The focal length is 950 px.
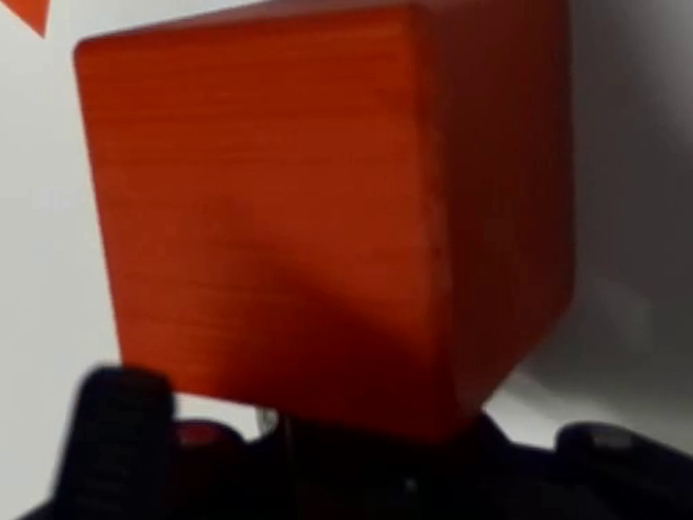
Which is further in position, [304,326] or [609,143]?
[609,143]

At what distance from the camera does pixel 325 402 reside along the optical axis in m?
0.121

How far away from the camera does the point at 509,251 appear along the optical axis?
5.03 inches

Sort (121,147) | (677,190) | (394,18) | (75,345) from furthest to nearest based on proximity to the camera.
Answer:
(75,345) → (677,190) → (121,147) → (394,18)

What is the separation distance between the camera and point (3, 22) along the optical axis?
193mm

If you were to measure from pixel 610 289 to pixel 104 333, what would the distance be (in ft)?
0.354

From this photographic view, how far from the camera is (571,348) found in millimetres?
159

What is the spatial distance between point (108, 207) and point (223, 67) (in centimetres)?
2.8

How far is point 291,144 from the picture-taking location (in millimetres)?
113

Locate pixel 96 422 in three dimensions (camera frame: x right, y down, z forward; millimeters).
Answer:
(-29, 19, 108)

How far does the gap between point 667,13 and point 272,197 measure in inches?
2.41

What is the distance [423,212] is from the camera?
10.9 cm

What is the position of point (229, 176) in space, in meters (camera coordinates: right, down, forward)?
(-0.015, -0.010, 0.118)

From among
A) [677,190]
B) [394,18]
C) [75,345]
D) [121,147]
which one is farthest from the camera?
[75,345]

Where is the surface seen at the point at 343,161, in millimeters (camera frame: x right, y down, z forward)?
(-1, -11, 111)

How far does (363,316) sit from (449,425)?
0.016 m

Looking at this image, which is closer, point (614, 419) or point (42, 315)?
point (614, 419)

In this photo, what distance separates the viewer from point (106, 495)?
3.83 inches

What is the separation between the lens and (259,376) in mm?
124

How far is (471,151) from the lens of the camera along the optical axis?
0.377 feet

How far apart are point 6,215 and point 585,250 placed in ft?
0.421

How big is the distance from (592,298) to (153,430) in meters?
0.077

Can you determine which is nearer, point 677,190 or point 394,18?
point 394,18
